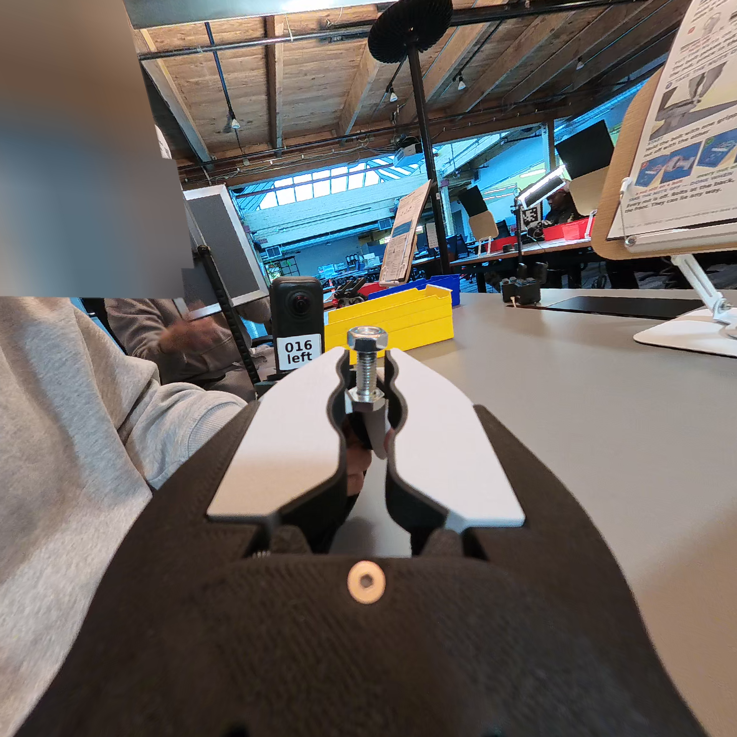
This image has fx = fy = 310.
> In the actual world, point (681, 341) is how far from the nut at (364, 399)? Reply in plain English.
It's about 480 mm.
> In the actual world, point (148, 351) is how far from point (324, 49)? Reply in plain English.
It's about 4553 mm.
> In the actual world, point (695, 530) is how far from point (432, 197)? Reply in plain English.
It's about 1807 mm.
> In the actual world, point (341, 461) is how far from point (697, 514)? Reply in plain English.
It's about 254 mm.
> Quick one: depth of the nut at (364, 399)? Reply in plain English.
It's 150 mm away.
